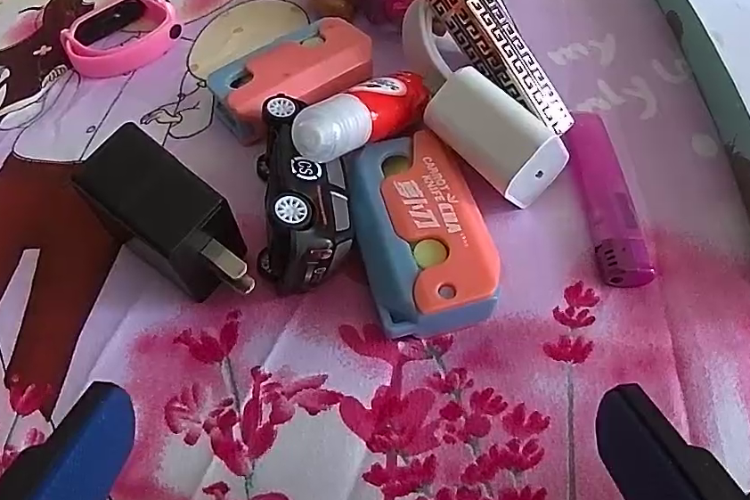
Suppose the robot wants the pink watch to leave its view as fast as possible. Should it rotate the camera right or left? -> Right.
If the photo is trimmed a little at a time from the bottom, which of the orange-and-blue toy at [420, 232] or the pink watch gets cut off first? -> The orange-and-blue toy.
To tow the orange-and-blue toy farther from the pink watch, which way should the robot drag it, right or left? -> Right.
